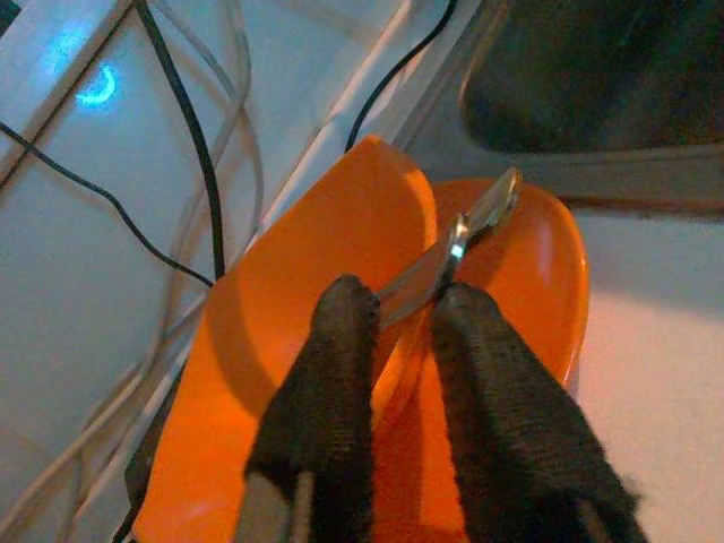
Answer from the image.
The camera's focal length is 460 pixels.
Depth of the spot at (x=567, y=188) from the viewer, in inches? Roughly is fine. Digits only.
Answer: 8
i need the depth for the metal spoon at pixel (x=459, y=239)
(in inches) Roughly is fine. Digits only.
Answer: 4
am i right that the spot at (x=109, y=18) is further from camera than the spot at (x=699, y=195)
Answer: yes
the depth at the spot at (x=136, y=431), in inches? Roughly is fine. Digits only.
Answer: 14
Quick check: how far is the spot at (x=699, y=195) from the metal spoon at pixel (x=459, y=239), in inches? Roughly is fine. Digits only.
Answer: 5
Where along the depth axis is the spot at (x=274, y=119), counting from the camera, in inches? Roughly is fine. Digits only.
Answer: 15
